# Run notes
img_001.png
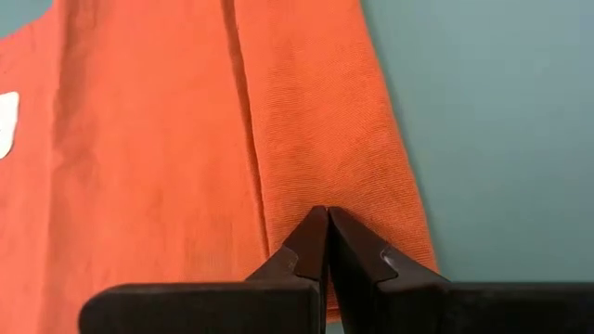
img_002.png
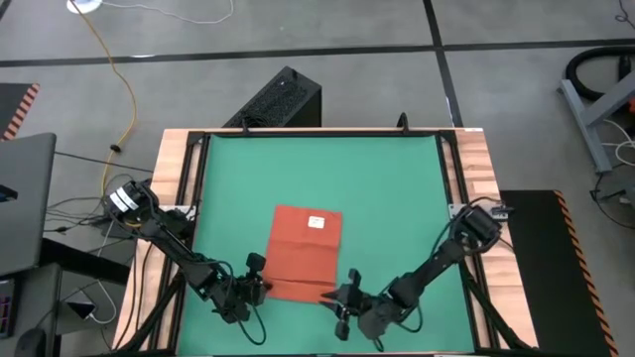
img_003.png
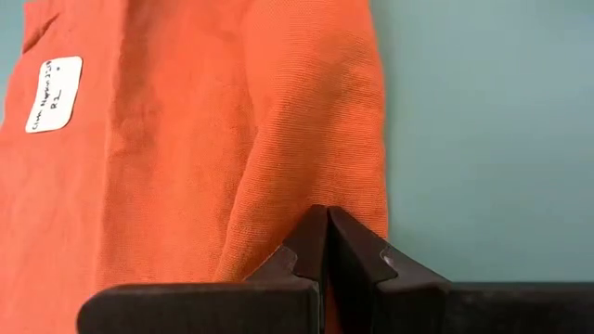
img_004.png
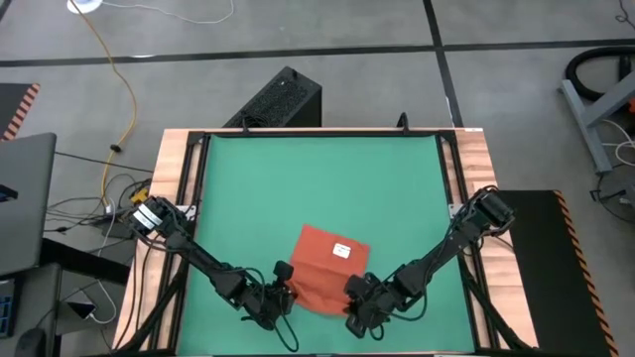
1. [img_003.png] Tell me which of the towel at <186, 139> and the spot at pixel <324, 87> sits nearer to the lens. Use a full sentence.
When the towel at <186, 139> and the spot at pixel <324, 87> are compared by distance to the camera, the closer is the spot at pixel <324, 87>.
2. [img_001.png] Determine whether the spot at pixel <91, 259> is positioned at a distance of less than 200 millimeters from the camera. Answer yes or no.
yes
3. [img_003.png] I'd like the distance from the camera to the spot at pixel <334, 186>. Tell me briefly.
The spot at pixel <334, 186> sits 110 millimeters from the camera.
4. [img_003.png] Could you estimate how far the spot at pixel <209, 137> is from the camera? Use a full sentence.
As far as I can tell, the spot at pixel <209, 137> is 133 millimeters from the camera.
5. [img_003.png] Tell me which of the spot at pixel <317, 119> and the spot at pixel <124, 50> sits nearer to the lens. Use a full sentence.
The nearer to the camera, of the spot at pixel <317, 119> and the spot at pixel <124, 50>, is the spot at pixel <317, 119>.
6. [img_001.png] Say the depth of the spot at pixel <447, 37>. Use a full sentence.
The z-distance from the camera to the spot at pixel <447, 37> is 113 millimeters.
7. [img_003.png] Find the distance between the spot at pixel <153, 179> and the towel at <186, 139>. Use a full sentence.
Measured point to point, the spot at pixel <153, 179> and the towel at <186, 139> are 25 millimeters apart.
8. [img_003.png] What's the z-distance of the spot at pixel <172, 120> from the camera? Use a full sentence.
In camera coordinates, the spot at pixel <172, 120> has a depth of 145 millimeters.
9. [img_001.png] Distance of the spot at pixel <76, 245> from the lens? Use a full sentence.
The distance between the lens and the spot at pixel <76, 245> is 149 millimeters.
